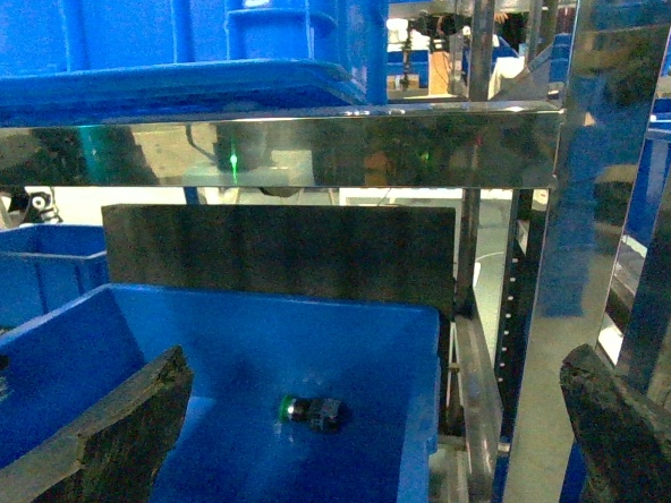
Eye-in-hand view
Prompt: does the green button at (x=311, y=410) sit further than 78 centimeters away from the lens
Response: No

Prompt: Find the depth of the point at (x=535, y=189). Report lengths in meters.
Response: The point at (x=535, y=189) has a depth from the camera of 0.234 meters.

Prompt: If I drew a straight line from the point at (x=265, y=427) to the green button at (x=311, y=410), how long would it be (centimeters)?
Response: The estimated distance from the green button at (x=311, y=410) to the point at (x=265, y=427) is 6.6 centimeters.

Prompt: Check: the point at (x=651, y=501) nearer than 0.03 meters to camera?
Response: No

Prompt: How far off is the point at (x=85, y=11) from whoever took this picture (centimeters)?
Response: The depth of the point at (x=85, y=11) is 24.1 centimeters.

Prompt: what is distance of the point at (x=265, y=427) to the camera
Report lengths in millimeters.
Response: The distance between the lens and the point at (x=265, y=427) is 586 millimeters.

